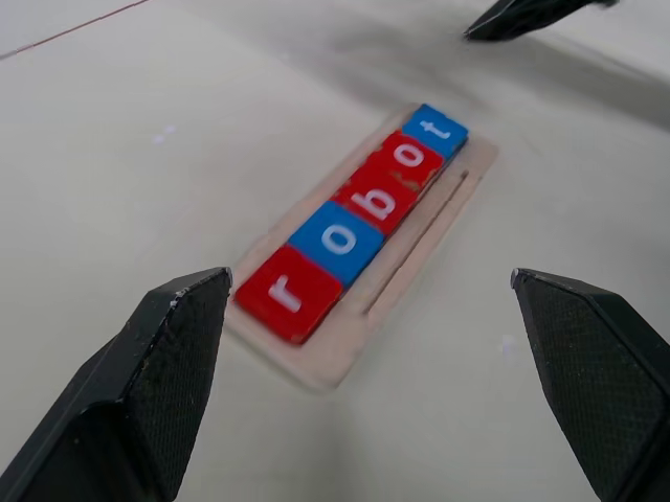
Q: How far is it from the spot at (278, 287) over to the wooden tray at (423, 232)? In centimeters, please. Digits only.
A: 7.4
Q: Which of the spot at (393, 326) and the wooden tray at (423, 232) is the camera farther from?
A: wooden tray at (423, 232)
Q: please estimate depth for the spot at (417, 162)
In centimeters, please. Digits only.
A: 21.2
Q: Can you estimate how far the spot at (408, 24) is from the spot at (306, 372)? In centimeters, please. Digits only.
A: 26.7
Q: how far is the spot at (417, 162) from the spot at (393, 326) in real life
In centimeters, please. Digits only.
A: 9.1
